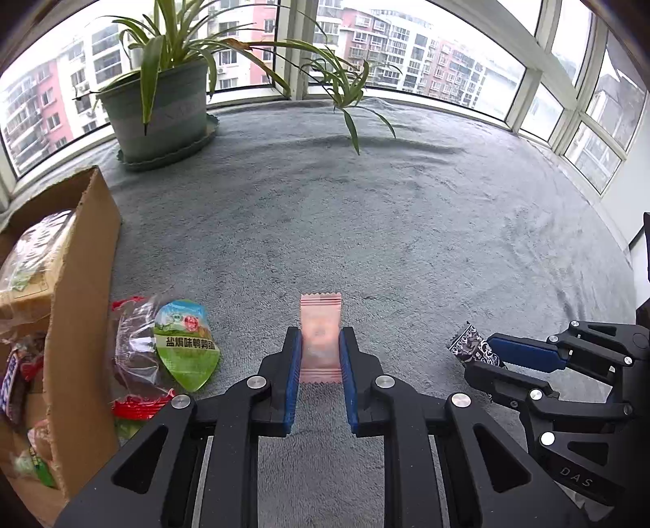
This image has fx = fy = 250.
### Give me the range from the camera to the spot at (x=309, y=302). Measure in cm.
~13.1 cm

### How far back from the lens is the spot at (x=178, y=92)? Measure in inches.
~7.0 in

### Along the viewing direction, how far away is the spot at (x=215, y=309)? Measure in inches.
~5.8 in

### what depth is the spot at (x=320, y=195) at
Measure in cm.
~22.1 cm

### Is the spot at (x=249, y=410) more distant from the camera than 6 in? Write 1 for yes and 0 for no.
0

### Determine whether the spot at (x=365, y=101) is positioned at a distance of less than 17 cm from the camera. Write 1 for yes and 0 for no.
0

